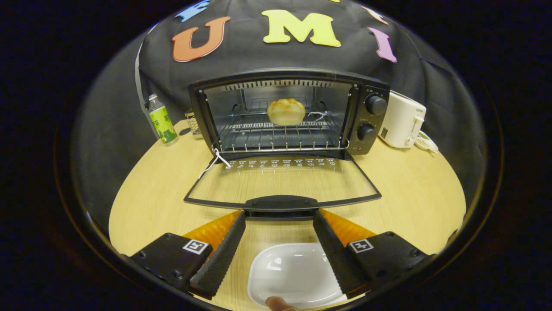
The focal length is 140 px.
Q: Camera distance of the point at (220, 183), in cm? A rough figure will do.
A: About 24 cm.
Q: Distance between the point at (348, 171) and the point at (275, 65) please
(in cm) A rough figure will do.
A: About 51 cm.
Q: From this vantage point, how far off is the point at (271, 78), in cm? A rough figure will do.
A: About 16 cm.
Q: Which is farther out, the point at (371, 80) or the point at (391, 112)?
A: The point at (391, 112).
